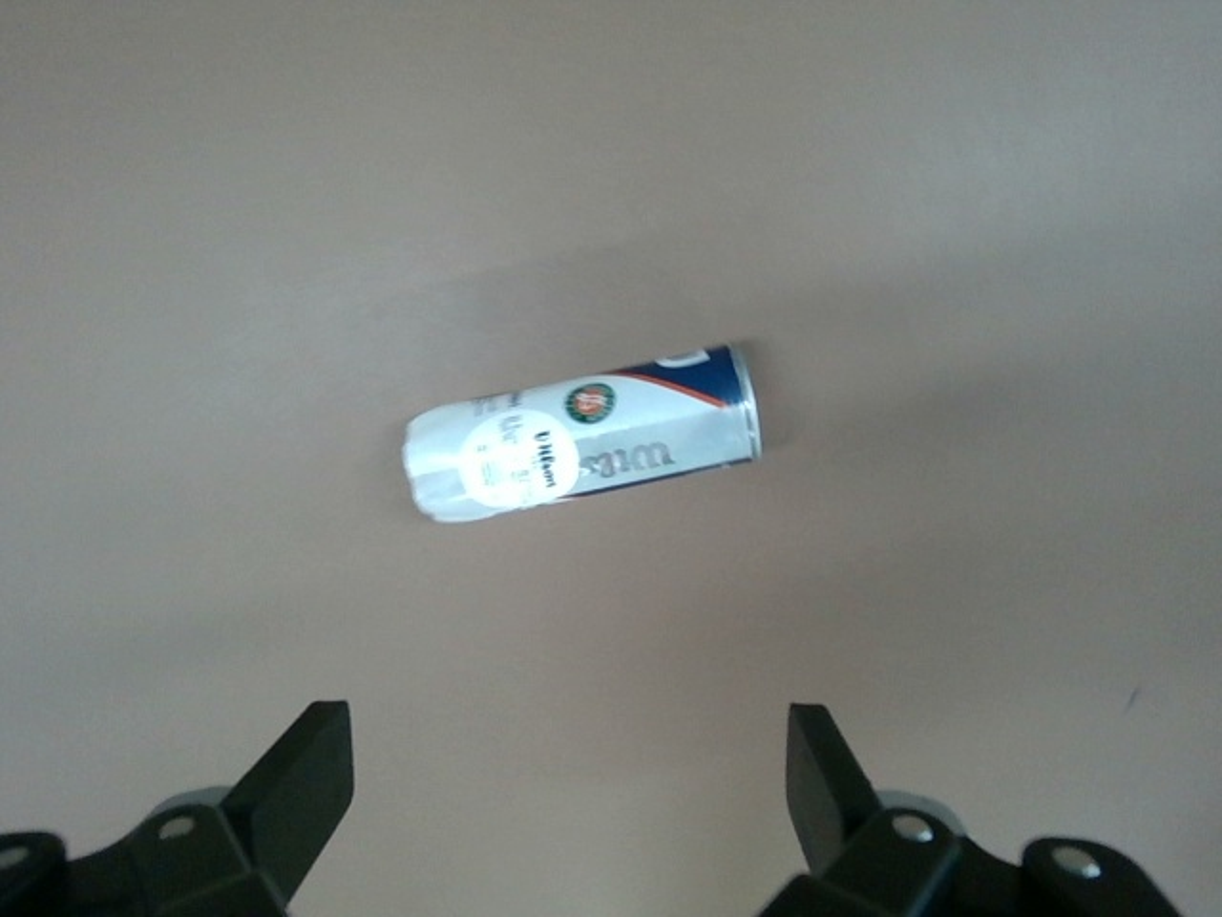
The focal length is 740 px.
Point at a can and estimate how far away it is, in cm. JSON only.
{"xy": [485, 457], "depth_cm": 43.8}
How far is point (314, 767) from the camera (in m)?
0.132
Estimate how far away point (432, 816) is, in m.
0.566
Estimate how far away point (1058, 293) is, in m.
0.483
